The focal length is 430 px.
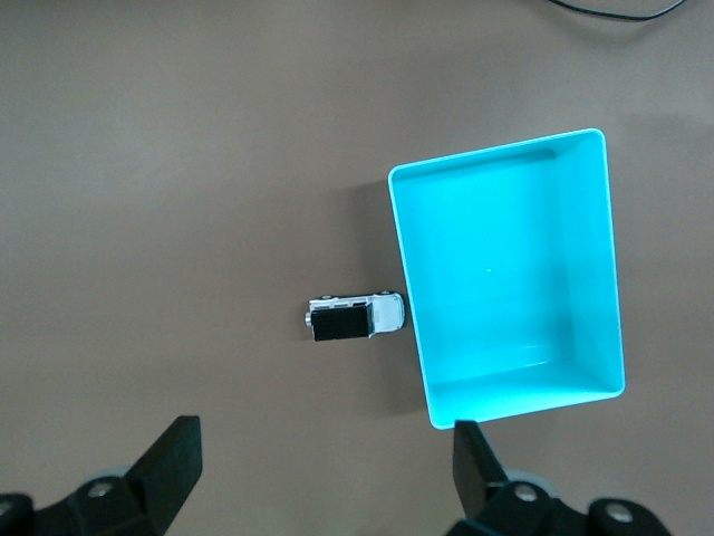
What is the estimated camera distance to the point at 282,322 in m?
0.604

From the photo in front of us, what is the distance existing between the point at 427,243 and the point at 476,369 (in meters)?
0.196

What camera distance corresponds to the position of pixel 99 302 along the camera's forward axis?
593 millimetres

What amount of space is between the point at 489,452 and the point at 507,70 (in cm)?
54.7

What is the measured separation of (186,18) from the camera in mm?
534

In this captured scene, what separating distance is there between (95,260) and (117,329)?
10.0cm

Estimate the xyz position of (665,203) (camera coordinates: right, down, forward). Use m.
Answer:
(0.416, -0.090, 0.582)

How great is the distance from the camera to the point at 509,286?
1.966 ft

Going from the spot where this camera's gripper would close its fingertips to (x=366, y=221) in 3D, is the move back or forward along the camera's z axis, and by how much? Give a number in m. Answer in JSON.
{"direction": "forward", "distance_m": 0.418}

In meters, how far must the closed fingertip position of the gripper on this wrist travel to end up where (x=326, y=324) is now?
0.397

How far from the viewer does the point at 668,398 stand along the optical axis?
2.068ft

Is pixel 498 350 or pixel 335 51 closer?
pixel 335 51

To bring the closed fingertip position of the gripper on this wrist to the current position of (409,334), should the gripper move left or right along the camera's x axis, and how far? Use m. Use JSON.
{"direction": "right", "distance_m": 0.082}

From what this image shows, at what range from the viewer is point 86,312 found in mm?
595

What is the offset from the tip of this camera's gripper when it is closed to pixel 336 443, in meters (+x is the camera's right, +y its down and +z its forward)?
(-0.023, 0.197, 0.472)

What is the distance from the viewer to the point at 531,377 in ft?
1.948

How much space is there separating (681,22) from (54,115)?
808mm

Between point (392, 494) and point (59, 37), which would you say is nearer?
point (59, 37)

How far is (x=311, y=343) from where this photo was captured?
610 millimetres

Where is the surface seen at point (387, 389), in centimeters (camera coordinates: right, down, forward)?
(4.1, 17.2, 62.3)

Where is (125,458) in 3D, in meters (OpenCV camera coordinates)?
(-0.346, 0.279, 0.633)

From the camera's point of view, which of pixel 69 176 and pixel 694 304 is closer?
pixel 69 176

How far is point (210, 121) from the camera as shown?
0.555 metres

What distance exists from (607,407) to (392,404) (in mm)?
318

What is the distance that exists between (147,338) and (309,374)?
232 millimetres
